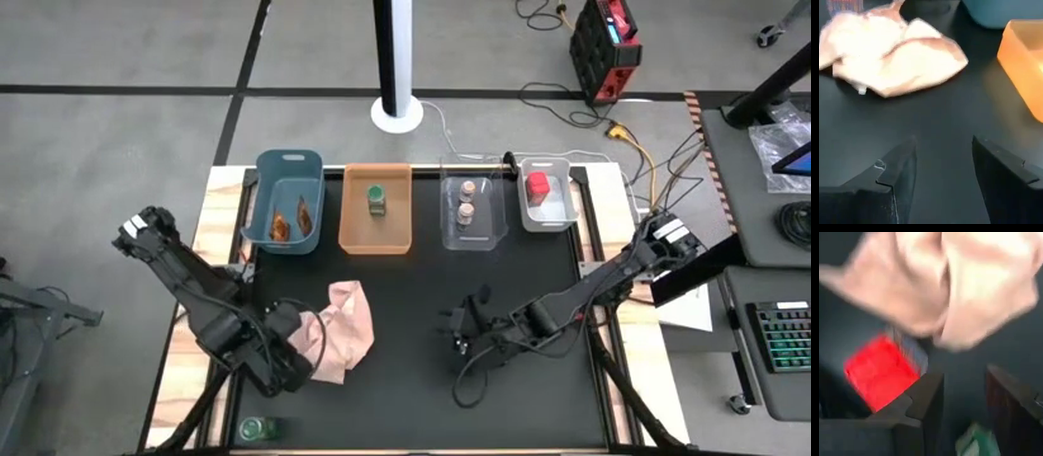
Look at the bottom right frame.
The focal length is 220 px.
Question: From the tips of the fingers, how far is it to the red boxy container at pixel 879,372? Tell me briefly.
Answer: Right now, the red boxy container at pixel 879,372 is 95 mm from the gripper tips.

